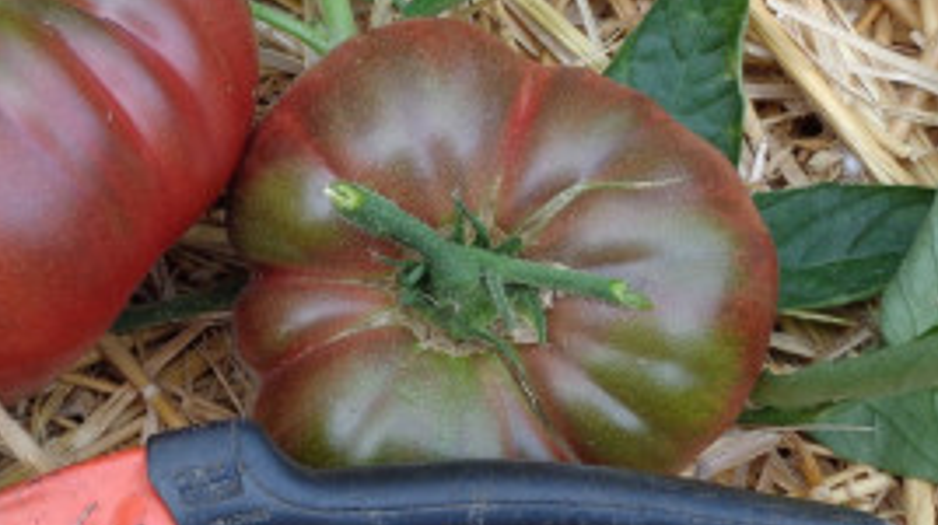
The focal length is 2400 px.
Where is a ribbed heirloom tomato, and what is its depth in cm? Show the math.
Pixel: (470, 243)
Endpoints: (232, 208), (771, 320)
Apparent size = √((771 - 232)² + (320 - 208)²) = 551 px
Real size ≈ 9.0 cm
Distance = focal length · real size / apparent size = 2400 · 9.0 / 551 = 39.2 cm
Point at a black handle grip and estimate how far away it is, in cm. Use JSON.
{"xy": [470, 512], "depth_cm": 37.5}
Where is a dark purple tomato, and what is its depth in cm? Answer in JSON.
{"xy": [8, 162], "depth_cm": 37.6}
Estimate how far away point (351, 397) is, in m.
0.392
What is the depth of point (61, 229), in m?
0.379
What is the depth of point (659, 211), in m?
0.387
